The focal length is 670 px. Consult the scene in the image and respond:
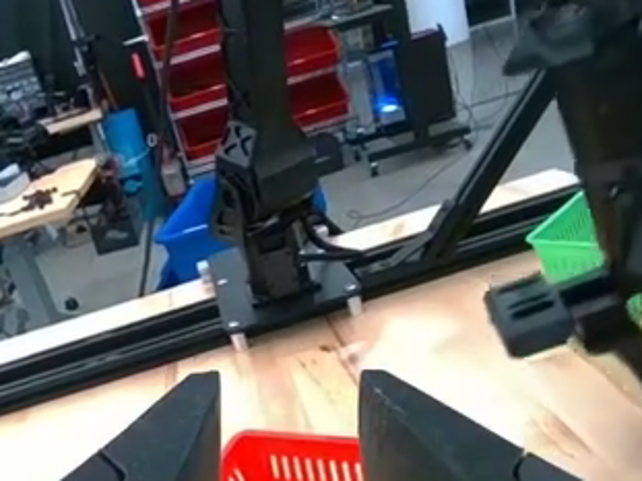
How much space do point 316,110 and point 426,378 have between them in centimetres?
335.0

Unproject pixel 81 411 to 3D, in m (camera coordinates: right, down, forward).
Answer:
(-0.202, 0.144, 0.536)

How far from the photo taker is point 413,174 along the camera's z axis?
134.48 inches

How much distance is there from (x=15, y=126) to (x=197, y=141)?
1.46 m

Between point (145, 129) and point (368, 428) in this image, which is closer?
point (368, 428)

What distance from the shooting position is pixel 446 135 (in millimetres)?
3665

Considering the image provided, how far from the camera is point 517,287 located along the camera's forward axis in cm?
38.6

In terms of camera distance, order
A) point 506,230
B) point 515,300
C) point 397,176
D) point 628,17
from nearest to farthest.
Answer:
point 628,17 < point 515,300 < point 506,230 < point 397,176

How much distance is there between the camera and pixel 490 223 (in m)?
0.66

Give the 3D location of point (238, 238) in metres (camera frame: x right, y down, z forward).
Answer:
(-0.073, -0.001, 0.581)

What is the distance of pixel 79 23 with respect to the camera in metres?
3.60

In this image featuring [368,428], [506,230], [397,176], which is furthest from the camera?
[397,176]

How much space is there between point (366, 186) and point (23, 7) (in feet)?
6.99

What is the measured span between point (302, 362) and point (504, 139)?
261 millimetres

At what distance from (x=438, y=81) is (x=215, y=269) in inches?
123.26

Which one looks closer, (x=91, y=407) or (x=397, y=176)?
(x=91, y=407)

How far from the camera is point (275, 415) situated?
47.5 centimetres

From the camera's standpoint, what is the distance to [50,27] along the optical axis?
3.62 metres

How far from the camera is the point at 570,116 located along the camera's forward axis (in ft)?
1.07

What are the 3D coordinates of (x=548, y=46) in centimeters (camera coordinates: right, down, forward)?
(10.0, -8.6, 32.1)

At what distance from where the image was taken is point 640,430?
0.39 meters

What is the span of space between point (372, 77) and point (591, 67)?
3486 millimetres

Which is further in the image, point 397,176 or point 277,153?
point 397,176
